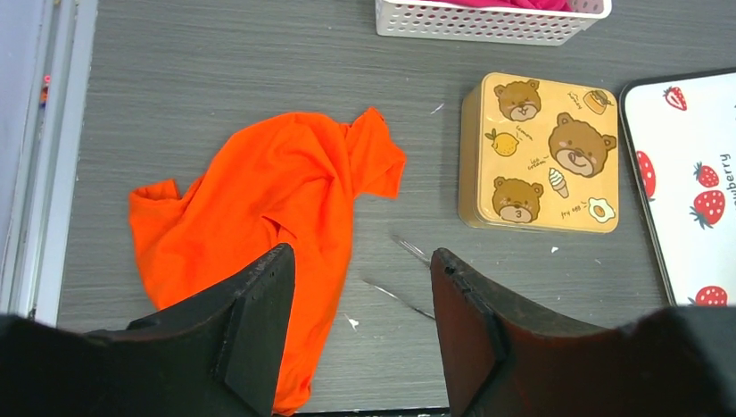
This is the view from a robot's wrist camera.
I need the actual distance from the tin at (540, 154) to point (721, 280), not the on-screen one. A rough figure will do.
13 inches

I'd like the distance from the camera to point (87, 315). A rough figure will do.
16 inches

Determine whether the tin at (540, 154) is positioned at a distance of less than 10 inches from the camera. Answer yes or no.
no

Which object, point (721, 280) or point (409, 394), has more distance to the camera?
point (721, 280)

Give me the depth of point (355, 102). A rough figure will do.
19 inches

